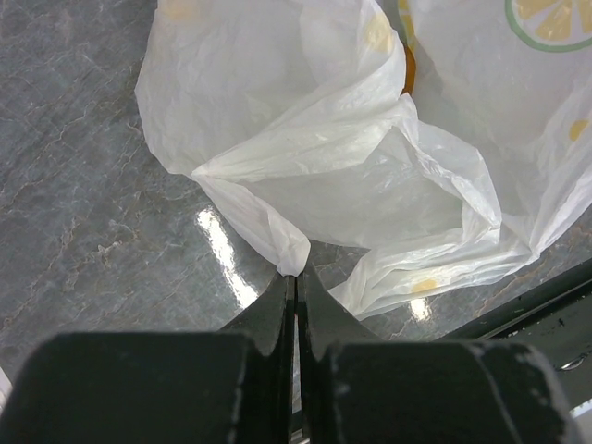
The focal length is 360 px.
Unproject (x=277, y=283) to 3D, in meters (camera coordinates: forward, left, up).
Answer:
(0.119, 0.008, -0.020)

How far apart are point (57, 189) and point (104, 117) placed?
75mm

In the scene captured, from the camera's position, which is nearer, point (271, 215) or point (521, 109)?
point (271, 215)

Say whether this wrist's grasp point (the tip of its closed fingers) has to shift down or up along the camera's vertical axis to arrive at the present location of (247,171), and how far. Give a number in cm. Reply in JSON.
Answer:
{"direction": "up", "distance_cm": 3.9}

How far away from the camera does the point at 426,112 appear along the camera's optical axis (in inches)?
11.28

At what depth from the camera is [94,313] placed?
32.5 centimetres

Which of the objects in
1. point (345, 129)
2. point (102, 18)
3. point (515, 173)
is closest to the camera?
point (345, 129)

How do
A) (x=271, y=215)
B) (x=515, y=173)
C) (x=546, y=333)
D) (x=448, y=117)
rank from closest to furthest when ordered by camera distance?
(x=271, y=215), (x=515, y=173), (x=448, y=117), (x=546, y=333)

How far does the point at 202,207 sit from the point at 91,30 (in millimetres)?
175

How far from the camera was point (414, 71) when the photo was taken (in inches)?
11.09

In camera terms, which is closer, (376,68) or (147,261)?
(376,68)

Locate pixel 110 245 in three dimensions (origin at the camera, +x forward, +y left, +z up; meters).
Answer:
(0.322, 0.170, -0.020)

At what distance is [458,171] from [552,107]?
0.364ft

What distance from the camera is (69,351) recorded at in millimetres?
33

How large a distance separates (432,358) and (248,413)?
0.067 ft

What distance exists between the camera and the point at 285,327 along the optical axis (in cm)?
8.3

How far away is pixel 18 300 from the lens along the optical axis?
31.5 cm

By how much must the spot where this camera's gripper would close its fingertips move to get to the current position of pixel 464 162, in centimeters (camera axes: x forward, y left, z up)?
(0.4, -7.1, 4.4)

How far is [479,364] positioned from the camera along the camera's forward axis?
1.27 inches

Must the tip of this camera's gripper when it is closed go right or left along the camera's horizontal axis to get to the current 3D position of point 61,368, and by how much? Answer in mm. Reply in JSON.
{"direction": "left", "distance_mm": 20}

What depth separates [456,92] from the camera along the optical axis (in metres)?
0.26

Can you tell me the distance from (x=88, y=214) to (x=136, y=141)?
0.253 feet

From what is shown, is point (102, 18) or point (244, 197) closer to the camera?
point (244, 197)

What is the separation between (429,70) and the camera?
0.27 meters

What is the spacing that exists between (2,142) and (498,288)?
48.5 centimetres

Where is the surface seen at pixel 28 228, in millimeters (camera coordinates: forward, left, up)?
(311, 237, -4)

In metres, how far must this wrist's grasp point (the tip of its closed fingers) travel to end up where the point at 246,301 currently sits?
0.21
